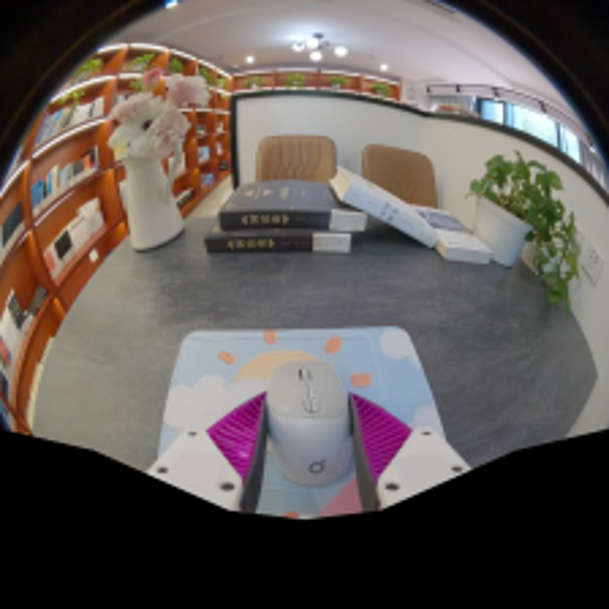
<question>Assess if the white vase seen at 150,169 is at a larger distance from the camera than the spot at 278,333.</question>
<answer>yes</answer>
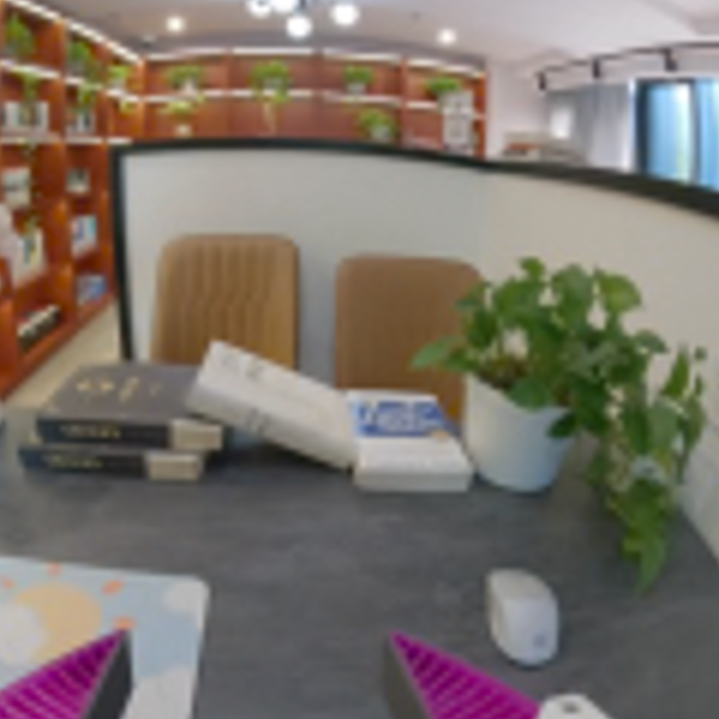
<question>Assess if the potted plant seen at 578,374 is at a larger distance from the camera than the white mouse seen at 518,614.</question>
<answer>yes</answer>
